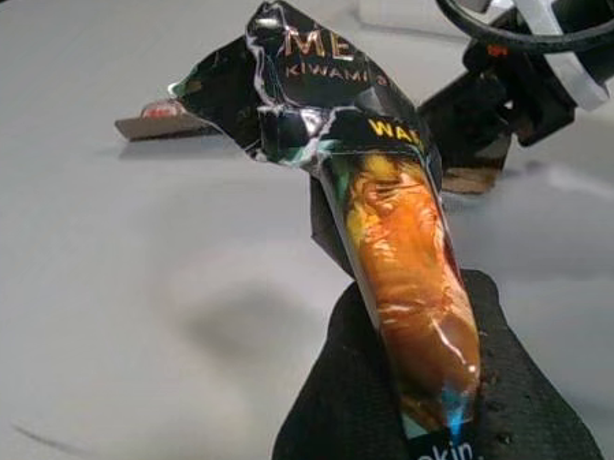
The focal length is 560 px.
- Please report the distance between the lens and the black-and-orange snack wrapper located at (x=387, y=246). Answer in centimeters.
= 6.8
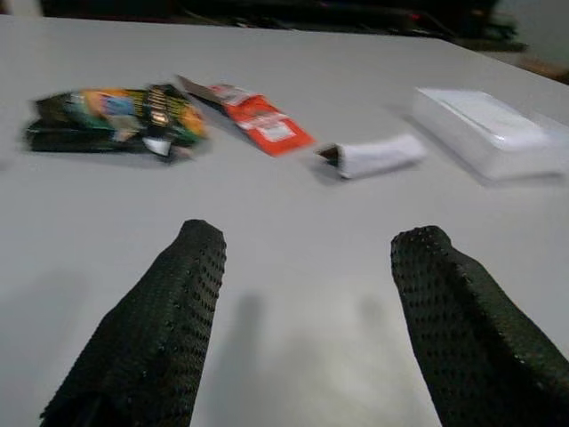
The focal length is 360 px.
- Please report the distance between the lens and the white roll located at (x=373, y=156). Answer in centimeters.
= 27.7
